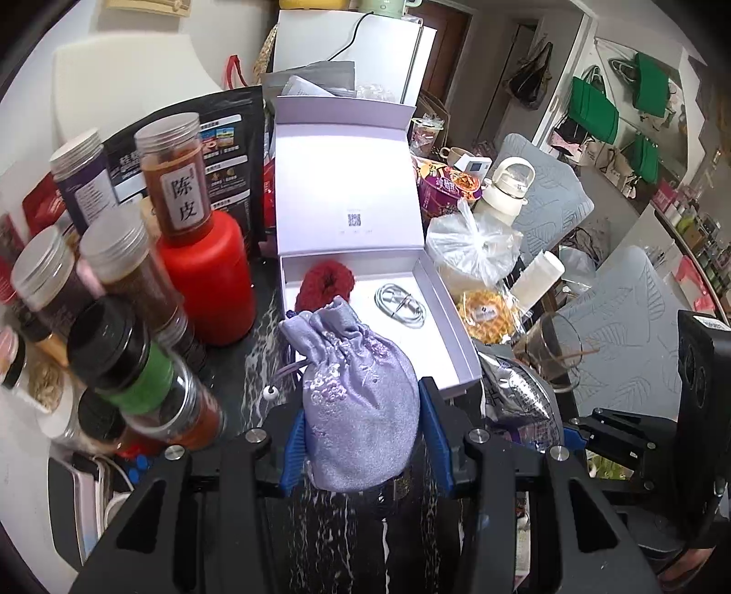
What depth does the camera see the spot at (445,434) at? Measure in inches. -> 3.1 in
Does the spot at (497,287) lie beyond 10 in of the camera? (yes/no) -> Yes
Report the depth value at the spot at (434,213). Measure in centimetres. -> 51.6 cm
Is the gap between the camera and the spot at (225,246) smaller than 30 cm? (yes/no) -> Yes
